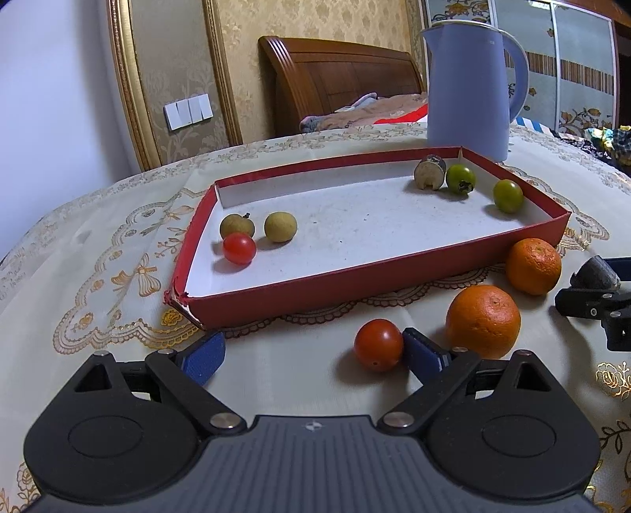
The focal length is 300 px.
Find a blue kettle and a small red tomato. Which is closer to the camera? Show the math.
Blue kettle: at (469, 111), depth ≈ 35.8 cm
Small red tomato: at (239, 248), depth ≈ 22.0 cm
Compare the depths: 22.0 < 35.8
Closer to the camera: small red tomato
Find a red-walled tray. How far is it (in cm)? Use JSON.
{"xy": [342, 255], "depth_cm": 22.8}
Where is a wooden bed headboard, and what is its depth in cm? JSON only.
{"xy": [320, 75], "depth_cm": 119.9}
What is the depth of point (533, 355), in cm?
7.7
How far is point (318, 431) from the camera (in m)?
0.057
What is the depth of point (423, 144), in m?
0.467
